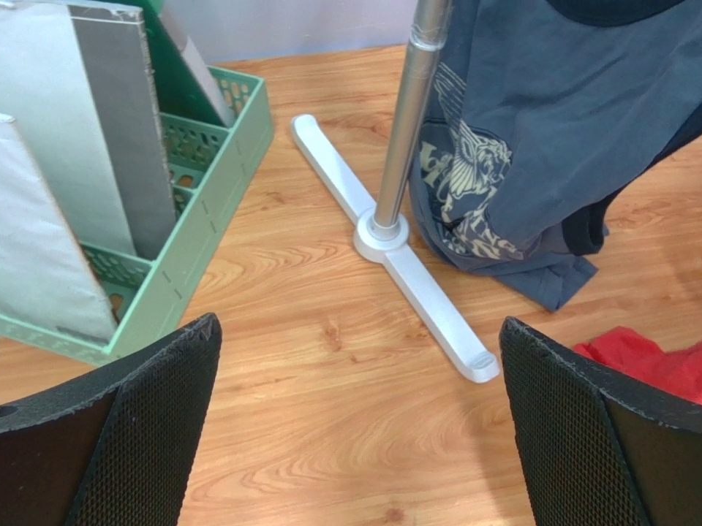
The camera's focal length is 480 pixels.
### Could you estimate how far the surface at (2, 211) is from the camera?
32.0 cm, roughly.

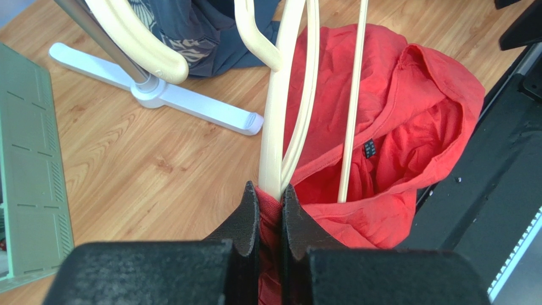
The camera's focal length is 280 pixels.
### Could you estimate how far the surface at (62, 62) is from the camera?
43.6 cm, roughly.

